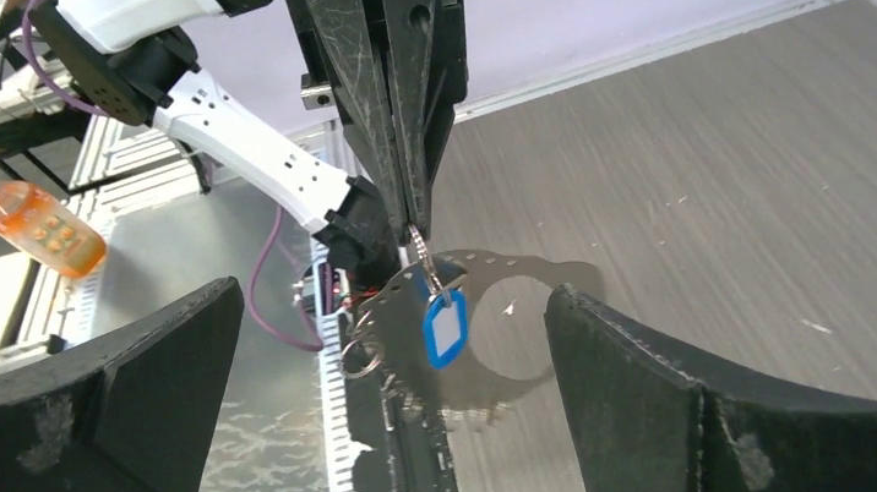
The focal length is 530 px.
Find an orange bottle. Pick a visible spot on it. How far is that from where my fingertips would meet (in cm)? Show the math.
Where the fingertips would meet: at (390, 293), depth ≈ 14.9 cm
Orange bottle: at (23, 213), depth ≈ 69.6 cm
Ahead = object depth - fingertip depth = 69.6 - 14.9 = 54.7 cm
Right of the fingertips ≈ -49.8 cm
Down from the fingertips ≈ -3.9 cm
Straight-line distance = √(ahead² + right² + down²) = √(54.7² + (-49.8)² + (-3.9)²) = 74.1 cm
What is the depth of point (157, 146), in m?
0.957
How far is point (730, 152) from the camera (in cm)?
64.0
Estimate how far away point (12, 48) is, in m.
0.617
